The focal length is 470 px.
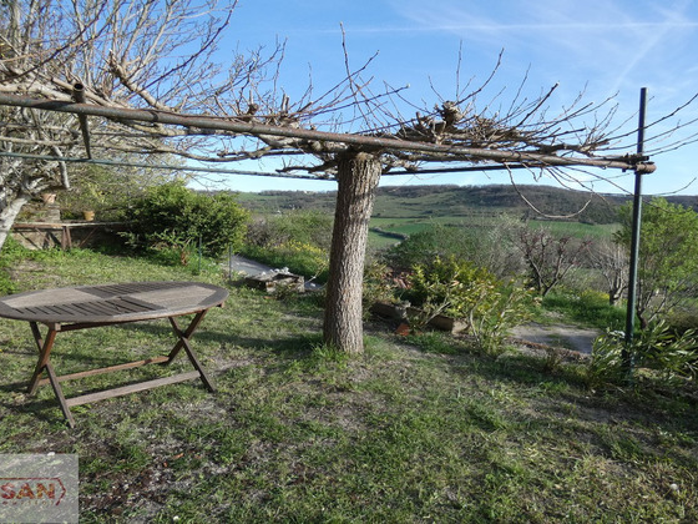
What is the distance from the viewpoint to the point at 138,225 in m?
11.7

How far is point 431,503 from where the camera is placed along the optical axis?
7.64 feet

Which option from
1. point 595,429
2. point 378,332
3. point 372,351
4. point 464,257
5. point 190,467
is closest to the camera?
point 190,467

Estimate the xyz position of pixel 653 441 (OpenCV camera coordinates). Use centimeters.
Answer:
(203, 119, 312)

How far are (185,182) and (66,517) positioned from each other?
1120 centimetres

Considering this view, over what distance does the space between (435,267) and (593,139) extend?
3.48 metres

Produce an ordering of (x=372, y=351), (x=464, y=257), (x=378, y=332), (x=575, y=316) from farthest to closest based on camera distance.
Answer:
1. (x=464, y=257)
2. (x=575, y=316)
3. (x=378, y=332)
4. (x=372, y=351)

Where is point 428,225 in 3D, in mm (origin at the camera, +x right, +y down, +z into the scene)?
(2203, -1020, 13104)

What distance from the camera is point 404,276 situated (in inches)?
354

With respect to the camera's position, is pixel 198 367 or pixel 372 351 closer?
pixel 198 367

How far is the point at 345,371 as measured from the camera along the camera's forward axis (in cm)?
420

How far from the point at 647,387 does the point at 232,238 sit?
9695 mm

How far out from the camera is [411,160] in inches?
175

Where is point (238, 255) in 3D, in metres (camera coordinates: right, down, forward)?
(-3.26, -0.20, 14.12)

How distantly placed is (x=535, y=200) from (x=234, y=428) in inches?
584

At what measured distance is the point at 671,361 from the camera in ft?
13.2

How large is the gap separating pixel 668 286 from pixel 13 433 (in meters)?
11.2

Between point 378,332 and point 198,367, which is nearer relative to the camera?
point 198,367

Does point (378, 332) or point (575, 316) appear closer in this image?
point (378, 332)

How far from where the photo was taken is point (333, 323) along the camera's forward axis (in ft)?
15.2

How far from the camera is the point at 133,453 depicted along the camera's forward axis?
8.99 ft

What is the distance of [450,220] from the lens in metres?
14.1

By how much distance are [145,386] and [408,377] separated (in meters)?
2.13
